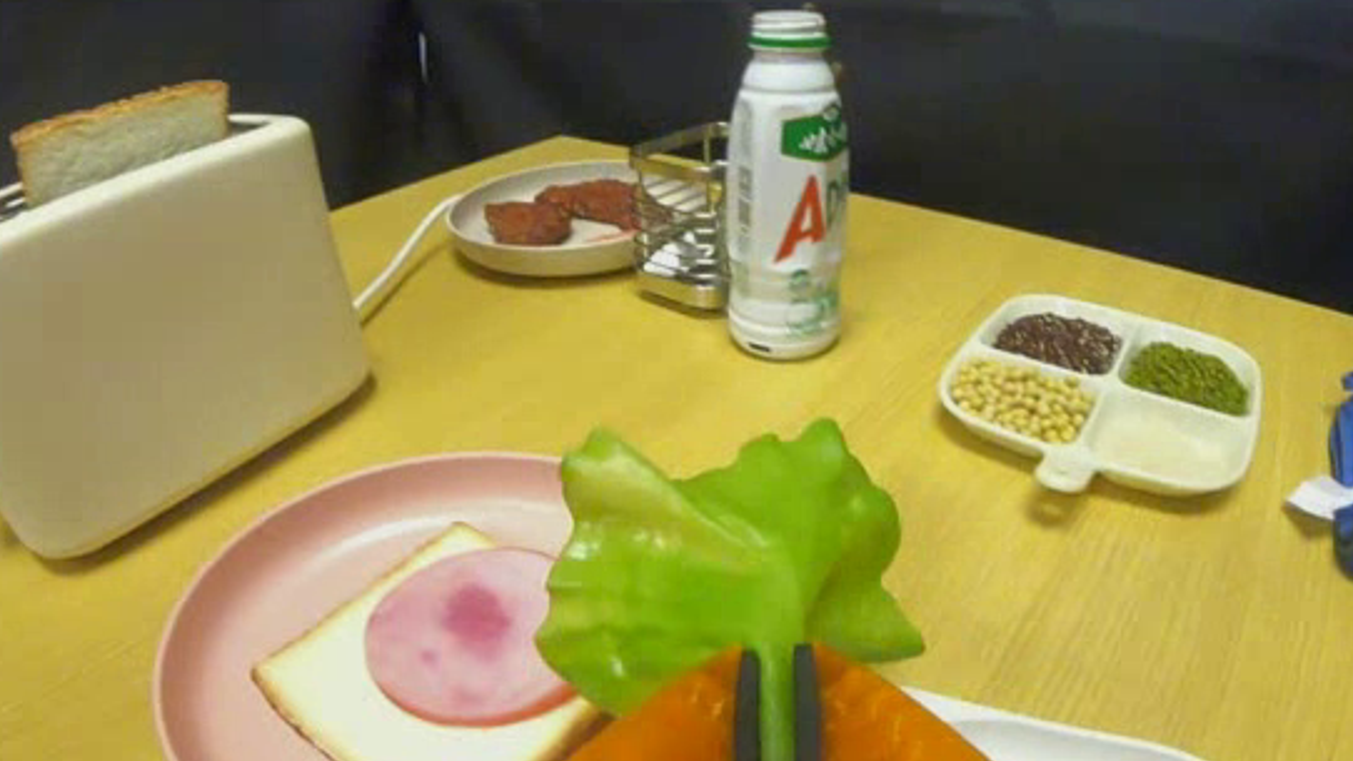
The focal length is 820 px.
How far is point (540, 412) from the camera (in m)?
0.403
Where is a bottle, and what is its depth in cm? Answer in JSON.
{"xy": [787, 190], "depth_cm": 39.9}
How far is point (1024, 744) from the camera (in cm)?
20.1
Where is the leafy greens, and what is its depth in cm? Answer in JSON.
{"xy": [717, 560], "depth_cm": 16.5}
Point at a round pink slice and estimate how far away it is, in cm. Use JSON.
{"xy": [463, 639], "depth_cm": 22.3}
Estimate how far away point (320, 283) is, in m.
0.355
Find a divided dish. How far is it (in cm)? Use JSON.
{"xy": [1107, 397], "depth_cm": 37.8}
